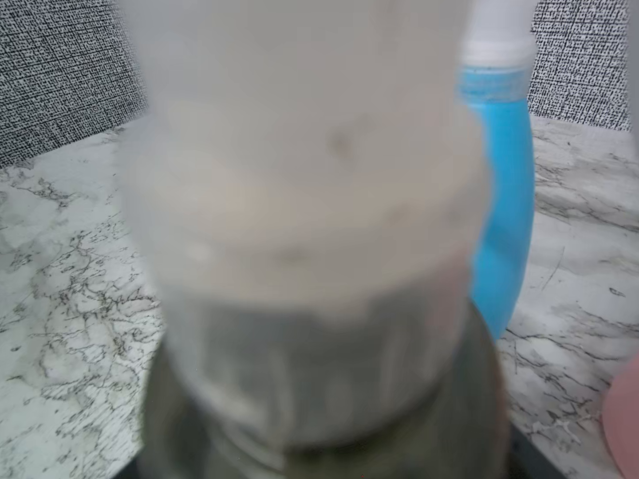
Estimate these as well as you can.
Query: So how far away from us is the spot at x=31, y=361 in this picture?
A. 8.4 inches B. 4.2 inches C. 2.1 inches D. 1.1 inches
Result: A
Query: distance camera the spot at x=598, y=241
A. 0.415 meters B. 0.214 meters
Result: B
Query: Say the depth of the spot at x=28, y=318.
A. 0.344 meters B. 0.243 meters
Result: B
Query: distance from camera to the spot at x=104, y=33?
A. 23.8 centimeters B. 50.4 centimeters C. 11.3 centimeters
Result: B
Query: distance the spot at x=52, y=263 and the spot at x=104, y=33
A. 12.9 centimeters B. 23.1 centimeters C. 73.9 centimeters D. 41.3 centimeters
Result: D
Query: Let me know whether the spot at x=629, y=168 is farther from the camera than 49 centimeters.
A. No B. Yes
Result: A
